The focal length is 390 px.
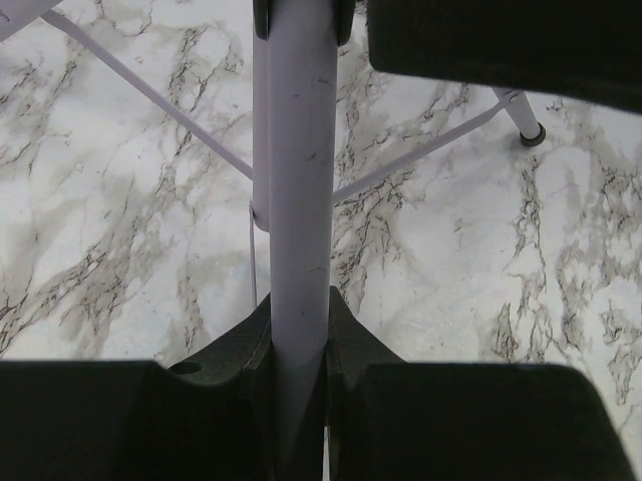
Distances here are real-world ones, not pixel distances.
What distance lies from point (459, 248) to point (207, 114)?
21.7 cm

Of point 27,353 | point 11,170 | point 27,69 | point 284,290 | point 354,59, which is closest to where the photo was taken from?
point 284,290

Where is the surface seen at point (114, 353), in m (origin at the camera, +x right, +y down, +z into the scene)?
(-0.122, 0.063, 0.228)

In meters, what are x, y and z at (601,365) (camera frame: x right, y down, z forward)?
(0.200, 0.087, 0.280)

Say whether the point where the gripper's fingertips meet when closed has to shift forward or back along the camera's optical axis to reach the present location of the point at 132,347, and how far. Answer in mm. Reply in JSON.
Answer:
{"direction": "forward", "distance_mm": 82}

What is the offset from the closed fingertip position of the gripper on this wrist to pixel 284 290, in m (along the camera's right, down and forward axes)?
(-0.002, -0.009, -0.064)

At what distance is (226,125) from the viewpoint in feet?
0.980

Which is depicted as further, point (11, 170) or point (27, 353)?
point (11, 170)

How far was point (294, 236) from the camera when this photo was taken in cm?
8.1

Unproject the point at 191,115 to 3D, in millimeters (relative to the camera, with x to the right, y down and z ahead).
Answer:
(-101, -98, 297)

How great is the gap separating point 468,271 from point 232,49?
10.32 inches

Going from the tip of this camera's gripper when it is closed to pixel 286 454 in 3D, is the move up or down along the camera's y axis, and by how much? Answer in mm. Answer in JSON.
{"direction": "down", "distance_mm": 32}

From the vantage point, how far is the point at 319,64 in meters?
0.070

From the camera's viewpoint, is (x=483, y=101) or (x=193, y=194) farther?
(x=483, y=101)

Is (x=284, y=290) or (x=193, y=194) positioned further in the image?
(x=193, y=194)

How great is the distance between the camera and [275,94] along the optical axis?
72 millimetres

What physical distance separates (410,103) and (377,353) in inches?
11.90

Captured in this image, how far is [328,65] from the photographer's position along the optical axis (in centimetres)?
7.1

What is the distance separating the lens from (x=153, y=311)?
0.240 m

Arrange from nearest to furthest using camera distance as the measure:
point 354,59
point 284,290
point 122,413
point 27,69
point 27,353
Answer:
point 122,413, point 284,290, point 27,353, point 27,69, point 354,59

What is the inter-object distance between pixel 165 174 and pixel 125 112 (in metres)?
0.061

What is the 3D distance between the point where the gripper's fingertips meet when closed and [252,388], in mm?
84

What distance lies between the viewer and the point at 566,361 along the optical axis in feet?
0.906

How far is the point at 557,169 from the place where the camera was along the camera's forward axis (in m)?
0.342

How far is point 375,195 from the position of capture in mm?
299

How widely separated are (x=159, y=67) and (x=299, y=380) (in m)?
0.304

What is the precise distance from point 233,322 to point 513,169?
26.0cm
